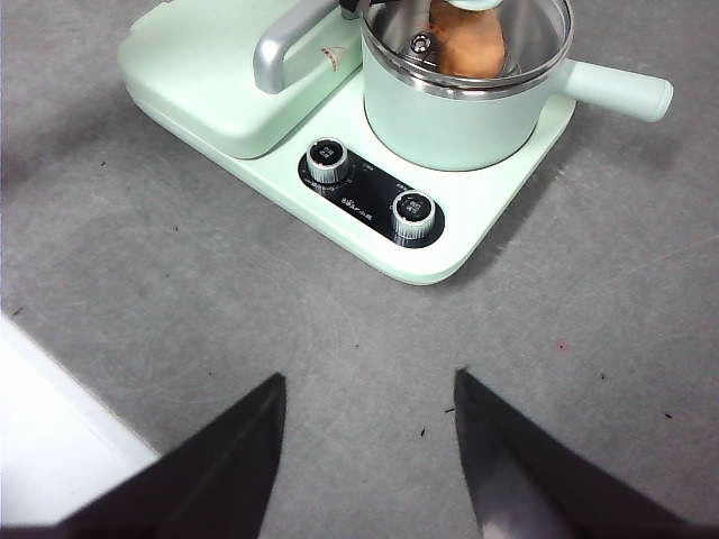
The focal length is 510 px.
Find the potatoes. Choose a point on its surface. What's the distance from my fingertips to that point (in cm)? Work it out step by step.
Where the fingertips would meet: pixel (372, 389), depth ~ 12.3 cm
Potatoes: pixel (466, 43), depth ~ 36.9 cm
Forward = object depth - fingertip depth = 36.9 - 12.3 = 24.6 cm
Right of the fingertips ~ 7.0 cm
Down from the fingertips ~ -19.3 cm
Straight-line distance = sqrt(forward**2 + right**2 + down**2) = sqrt(24.6**2 + 7.0**2 + (-19.3)**2) = 32.0 cm
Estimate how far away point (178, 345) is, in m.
0.411
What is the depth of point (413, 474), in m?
0.367
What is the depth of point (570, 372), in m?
0.401
